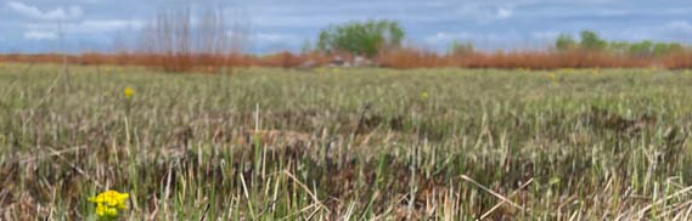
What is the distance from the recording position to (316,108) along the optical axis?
6.25m

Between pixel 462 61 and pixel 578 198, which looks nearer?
pixel 578 198

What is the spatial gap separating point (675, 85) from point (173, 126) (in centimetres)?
746

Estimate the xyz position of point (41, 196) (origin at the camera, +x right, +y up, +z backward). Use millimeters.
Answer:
(-917, -258, -2662)

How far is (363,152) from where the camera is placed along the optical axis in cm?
347

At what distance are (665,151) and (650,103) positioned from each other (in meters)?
3.28

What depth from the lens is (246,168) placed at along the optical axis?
312 cm

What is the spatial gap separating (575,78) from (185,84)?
6.72 metres

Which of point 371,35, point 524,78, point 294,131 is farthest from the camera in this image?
point 371,35

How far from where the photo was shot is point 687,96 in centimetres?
757

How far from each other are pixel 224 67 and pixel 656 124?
9.73 metres

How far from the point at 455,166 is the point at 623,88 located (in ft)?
24.0

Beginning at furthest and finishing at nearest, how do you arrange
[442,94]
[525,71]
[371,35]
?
[371,35] > [525,71] > [442,94]

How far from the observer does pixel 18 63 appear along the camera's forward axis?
21104mm

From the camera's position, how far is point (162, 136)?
4.13m

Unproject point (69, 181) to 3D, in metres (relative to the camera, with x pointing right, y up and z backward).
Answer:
(-0.90, -0.23, -2.88)

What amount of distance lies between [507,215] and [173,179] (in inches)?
42.6

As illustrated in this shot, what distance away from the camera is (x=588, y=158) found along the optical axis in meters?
3.48

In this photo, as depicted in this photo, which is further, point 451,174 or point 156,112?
point 156,112

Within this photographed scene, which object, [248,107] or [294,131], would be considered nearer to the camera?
[294,131]

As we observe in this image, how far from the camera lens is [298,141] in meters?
3.93

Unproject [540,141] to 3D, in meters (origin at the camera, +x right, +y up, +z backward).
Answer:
(0.88, -0.14, -4.18)

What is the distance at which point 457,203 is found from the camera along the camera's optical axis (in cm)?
253
